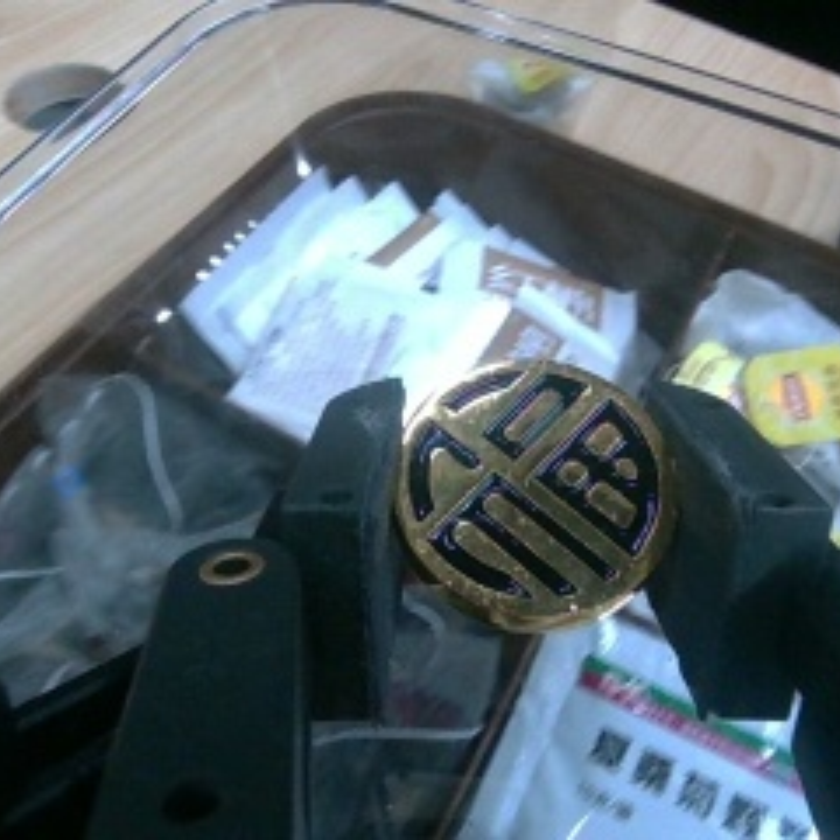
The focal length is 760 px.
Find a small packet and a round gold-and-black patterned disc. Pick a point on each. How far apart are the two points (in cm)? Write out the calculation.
Small packet: at (803, 400), depth ≈ 21.3 cm
Round gold-and-black patterned disc: at (537, 516), depth ≈ 9.0 cm
Gap across the image ≈ 9.1 cm
Depth gap = 21.3 - 9.0 = 12.3 cm
Distance = √(gap across the image² + depth gap²) = √(9.1² + 12.3²) = 15.3 cm
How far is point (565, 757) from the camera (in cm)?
15.4
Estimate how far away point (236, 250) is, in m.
0.22
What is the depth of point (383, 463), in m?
0.09
